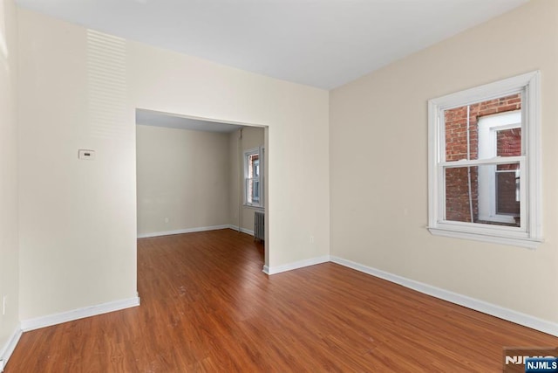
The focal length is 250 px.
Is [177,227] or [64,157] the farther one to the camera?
[177,227]

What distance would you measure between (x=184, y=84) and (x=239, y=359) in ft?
9.87

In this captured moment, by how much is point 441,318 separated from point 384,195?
1.62m

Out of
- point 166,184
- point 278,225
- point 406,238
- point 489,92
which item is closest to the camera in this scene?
point 489,92

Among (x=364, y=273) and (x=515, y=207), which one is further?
(x=364, y=273)

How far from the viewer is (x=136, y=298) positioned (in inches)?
113

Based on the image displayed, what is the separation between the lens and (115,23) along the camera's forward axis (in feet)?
8.37

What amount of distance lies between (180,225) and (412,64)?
6.36m

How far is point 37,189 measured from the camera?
7.94 ft

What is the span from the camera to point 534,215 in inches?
91.4

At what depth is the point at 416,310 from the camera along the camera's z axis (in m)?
2.71

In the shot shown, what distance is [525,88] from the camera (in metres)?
2.40

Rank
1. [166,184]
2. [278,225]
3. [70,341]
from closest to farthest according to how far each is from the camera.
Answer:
1. [70,341]
2. [278,225]
3. [166,184]

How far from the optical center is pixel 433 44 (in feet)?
9.93

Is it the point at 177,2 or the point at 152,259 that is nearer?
the point at 177,2

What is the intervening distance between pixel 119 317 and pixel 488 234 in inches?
153

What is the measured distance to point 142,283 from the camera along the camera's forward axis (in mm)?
3463

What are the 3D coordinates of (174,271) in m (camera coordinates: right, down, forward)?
(-1.62, 1.31, 3.94)

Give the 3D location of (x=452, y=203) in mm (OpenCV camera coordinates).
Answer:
(2050, 196, 3006)

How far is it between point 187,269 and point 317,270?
2.07 metres

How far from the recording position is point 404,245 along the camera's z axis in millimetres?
3383

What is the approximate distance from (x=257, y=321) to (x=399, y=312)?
150 cm

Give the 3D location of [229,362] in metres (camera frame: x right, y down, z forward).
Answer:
(-0.38, 1.34, 1.94)
